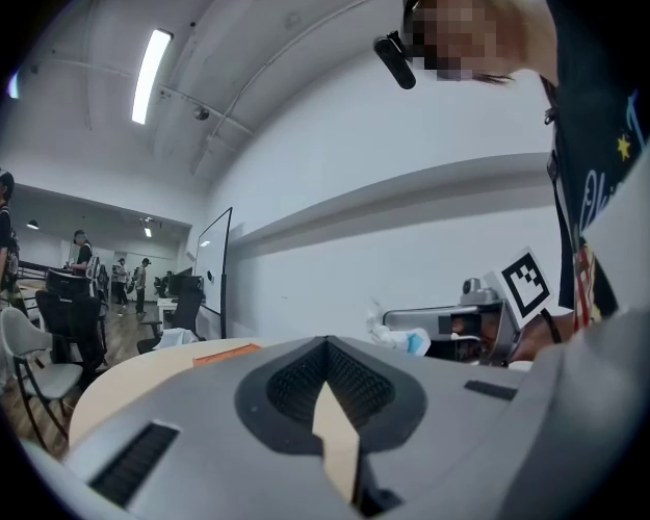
A string stretched from the surface at (356,325) to the surface at (232,255) would measure 1.62m.
Relative to the camera, the surface at (251,197) sits at a depth of 1.28m.
How much farther the surface at (236,134) is than the surface at (356,325) from the camera: 0.92m.
The surface at (232,255) sits 1.70m from the camera.
The image puts the surface at (261,282) at a depth of 1.26m.
The distance from the camera to the surface at (310,146) comes out to 0.91m.
The depth of the surface at (332,305) is 0.84m.
From the surface at (261,282) to the surface at (251,197) it is 0.77m.
